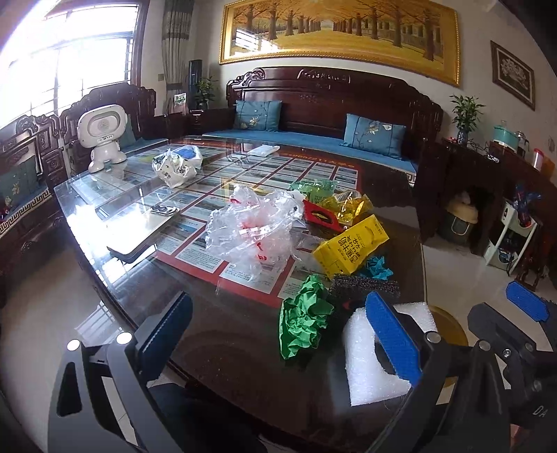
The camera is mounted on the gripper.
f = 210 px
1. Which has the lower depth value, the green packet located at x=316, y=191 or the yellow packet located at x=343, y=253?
The yellow packet, I think.
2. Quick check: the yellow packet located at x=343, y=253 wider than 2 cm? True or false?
True.
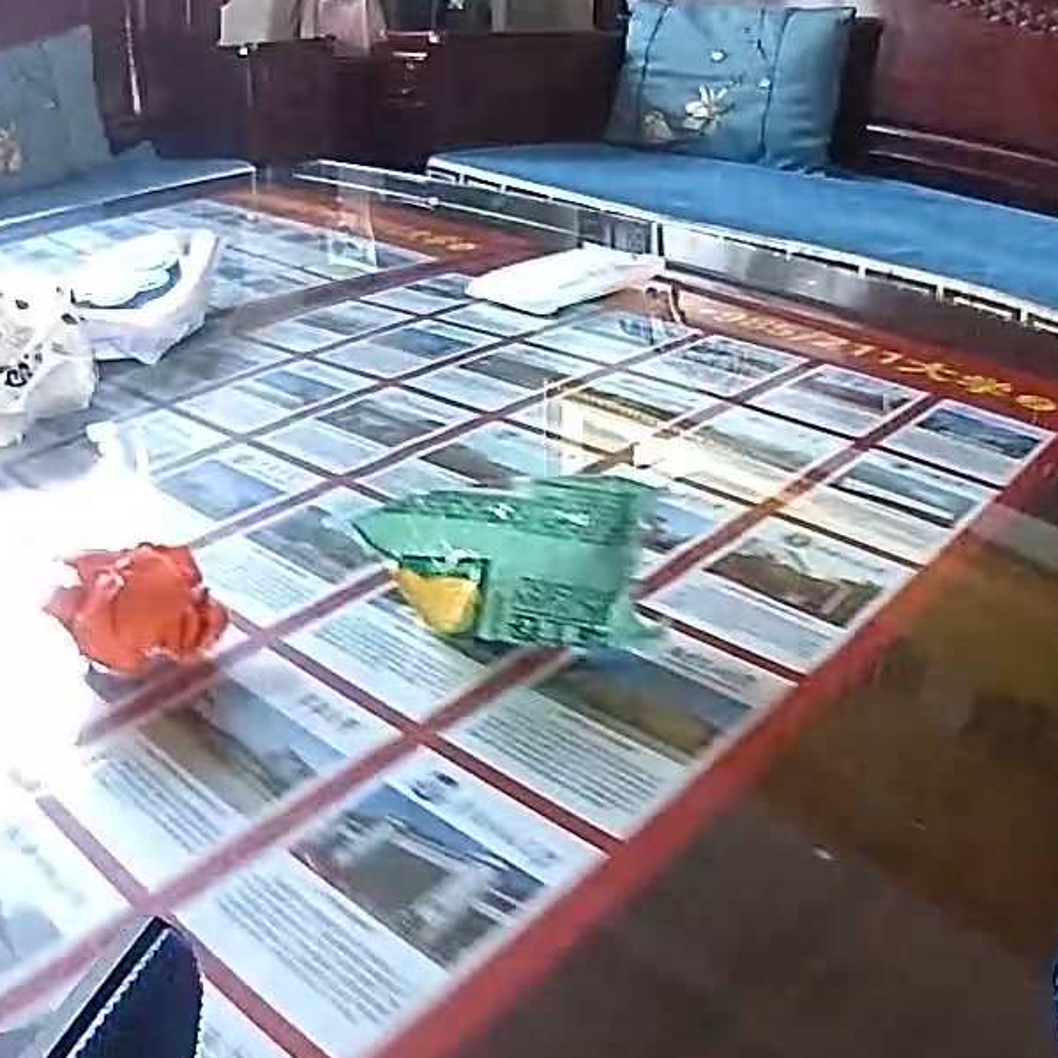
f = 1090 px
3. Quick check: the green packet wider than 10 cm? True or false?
False.
